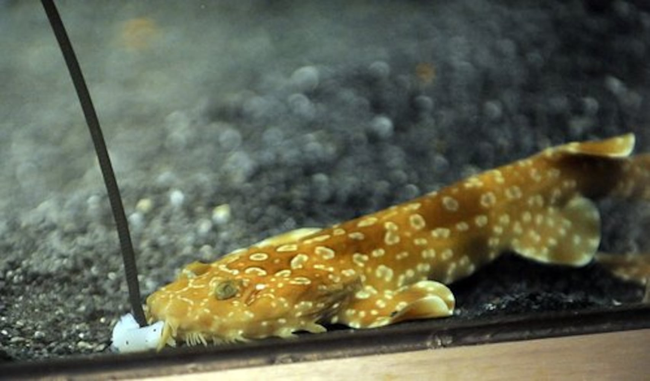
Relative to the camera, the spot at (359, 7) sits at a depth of 26.6 in.
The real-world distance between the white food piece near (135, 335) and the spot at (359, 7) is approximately 8.2 in.
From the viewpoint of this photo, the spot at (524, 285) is 23.3 in away.
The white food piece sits 21.5 in from the camera.
